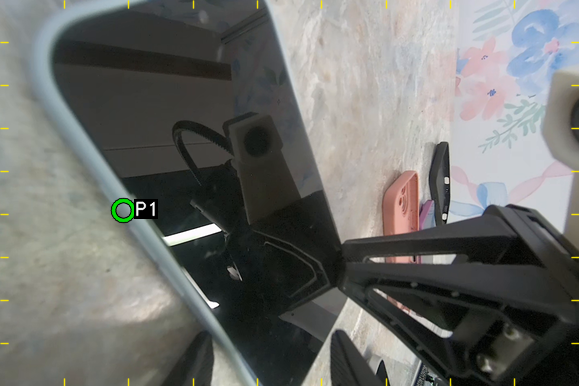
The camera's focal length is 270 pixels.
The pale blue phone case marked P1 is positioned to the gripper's left.
